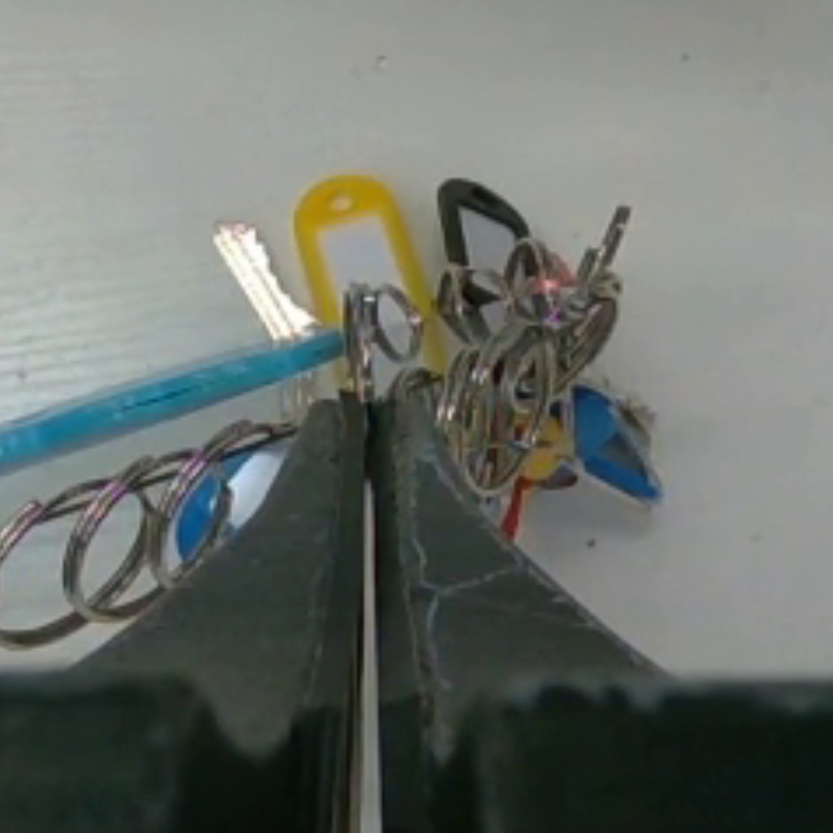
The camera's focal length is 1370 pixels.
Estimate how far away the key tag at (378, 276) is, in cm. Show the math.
True size: about 2.3 cm
Edge pixels: (314, 298), (417, 264)
Apparent size = sqrt((417 - 314)^2 + (298 - 264)^2) = 108 px
Distance = focal length * true size / apparent size = 1370 * 2.3 / 108 = 29.2 cm
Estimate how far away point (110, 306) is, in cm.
27.5
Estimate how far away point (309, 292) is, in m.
0.283
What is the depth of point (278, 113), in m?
0.297
